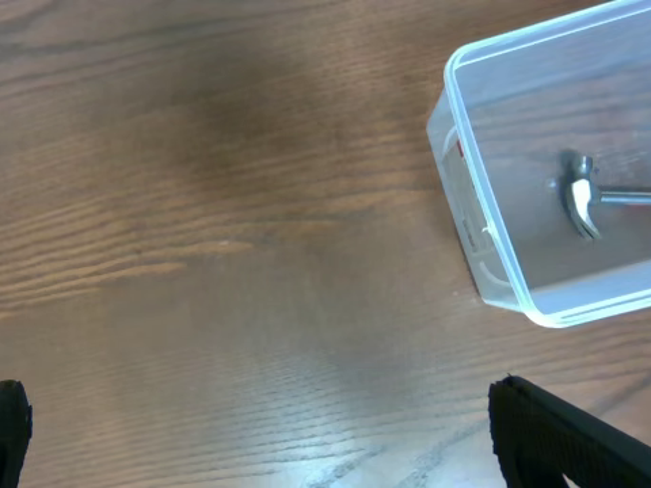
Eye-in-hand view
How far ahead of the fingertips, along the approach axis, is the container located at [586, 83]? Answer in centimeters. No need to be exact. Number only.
32
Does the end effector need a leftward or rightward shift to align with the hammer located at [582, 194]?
right
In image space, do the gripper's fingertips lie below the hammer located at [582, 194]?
yes
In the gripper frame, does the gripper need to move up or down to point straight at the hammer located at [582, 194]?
down
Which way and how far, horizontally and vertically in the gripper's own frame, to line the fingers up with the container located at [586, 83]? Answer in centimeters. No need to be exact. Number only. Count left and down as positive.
(-26, -3)
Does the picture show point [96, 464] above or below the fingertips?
below
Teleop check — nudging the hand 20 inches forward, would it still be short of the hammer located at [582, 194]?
no
